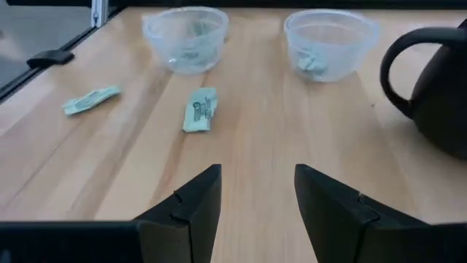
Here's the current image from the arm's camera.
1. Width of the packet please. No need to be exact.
3 centimetres
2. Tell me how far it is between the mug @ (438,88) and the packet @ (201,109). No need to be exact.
20 centimetres
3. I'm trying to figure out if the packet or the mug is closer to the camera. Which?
the mug
